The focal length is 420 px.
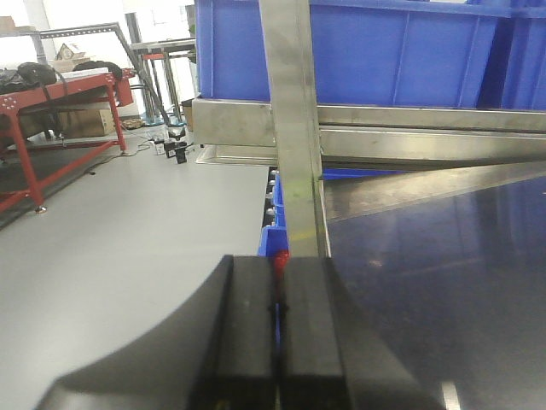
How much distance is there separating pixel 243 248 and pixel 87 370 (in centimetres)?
198.7

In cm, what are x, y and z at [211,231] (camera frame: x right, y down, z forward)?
(-27.7, 23.6, 225.4)

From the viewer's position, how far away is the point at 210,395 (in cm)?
7.0

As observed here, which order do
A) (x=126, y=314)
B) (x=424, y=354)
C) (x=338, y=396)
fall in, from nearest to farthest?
(x=338, y=396)
(x=424, y=354)
(x=126, y=314)

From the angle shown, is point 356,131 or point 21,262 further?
point 21,262

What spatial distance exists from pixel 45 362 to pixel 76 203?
1634 millimetres

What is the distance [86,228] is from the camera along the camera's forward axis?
2479mm

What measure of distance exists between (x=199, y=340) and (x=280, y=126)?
1.738 feet

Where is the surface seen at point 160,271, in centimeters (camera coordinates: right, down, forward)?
(-46.6, 38.4, 192.9)

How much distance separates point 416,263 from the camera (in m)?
0.391

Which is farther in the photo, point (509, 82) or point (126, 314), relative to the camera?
point (126, 314)

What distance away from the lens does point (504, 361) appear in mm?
274

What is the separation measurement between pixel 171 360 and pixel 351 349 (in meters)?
0.031

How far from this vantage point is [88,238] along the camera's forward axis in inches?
92.29

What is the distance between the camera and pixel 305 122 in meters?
0.591

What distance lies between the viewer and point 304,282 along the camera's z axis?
0.098 m

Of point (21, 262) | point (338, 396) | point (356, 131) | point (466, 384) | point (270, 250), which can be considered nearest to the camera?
point (338, 396)

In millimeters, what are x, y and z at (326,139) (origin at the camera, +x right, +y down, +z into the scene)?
(91, -68, 611)

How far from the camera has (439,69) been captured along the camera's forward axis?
0.641 metres

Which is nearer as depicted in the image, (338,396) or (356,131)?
(338,396)

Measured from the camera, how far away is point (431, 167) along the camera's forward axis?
632mm

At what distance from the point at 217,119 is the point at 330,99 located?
0.590 ft

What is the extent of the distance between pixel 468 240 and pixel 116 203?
266.7cm
